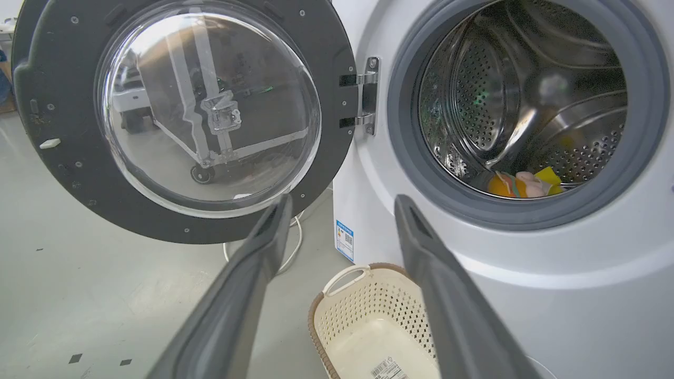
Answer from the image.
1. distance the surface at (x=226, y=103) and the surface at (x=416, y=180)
339 millimetres
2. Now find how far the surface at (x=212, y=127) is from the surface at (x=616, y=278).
525 millimetres
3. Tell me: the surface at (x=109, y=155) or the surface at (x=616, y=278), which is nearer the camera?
the surface at (x=616, y=278)
